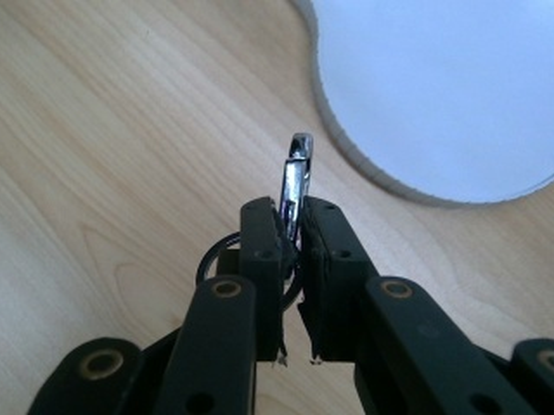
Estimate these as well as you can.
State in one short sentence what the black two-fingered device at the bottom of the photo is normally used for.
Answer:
It is normally used for gripping and holding objects.
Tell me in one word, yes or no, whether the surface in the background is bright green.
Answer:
No
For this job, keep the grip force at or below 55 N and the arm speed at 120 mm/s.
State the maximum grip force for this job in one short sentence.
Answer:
The maximum grip force is 55 N.
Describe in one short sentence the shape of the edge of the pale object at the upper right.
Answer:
Its edge is smoothly curved and rounded.
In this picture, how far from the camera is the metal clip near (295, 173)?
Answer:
~10.6 cm
